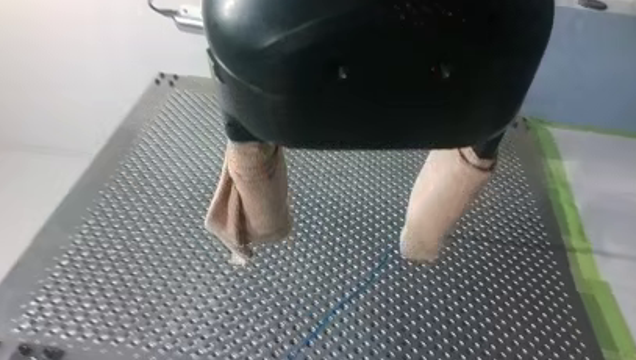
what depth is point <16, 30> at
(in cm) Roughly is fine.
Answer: 153 cm
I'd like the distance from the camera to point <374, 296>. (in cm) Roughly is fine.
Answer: 64 cm
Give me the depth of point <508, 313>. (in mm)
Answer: 636 mm
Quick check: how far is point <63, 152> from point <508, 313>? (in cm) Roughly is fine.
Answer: 174 cm
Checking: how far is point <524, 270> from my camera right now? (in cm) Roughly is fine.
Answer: 70 cm
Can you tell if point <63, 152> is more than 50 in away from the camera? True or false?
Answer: true
